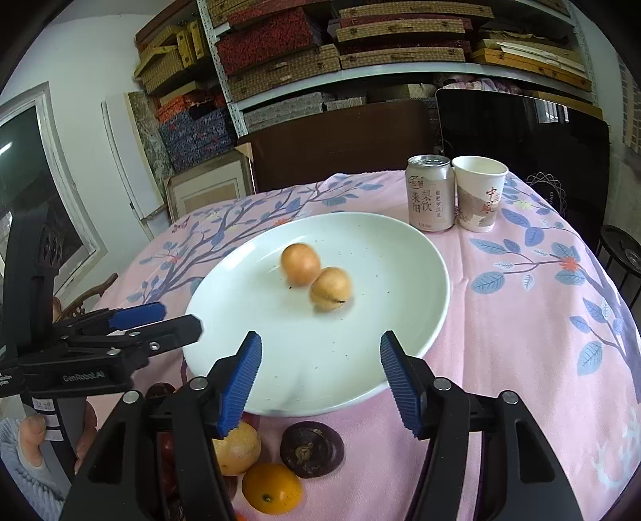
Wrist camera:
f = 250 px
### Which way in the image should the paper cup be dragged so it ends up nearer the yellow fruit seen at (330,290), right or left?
left

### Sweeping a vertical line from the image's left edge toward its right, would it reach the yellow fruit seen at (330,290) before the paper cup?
yes

